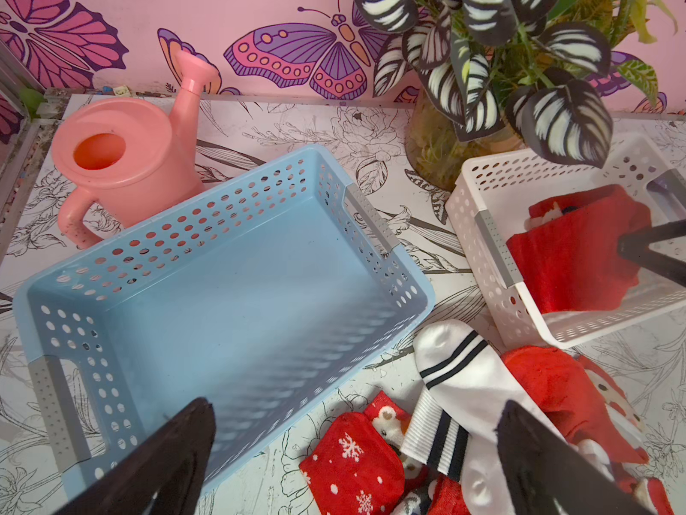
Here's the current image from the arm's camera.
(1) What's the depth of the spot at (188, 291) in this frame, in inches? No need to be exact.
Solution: ~13 inches
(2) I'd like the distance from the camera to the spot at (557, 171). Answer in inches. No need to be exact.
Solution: ~17 inches
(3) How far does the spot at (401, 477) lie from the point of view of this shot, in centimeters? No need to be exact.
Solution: ~26 centimeters
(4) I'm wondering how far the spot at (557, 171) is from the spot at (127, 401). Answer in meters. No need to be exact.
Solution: ~0.60 meters
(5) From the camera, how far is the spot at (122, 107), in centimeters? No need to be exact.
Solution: ~27 centimeters
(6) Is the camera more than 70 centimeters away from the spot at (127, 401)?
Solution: no
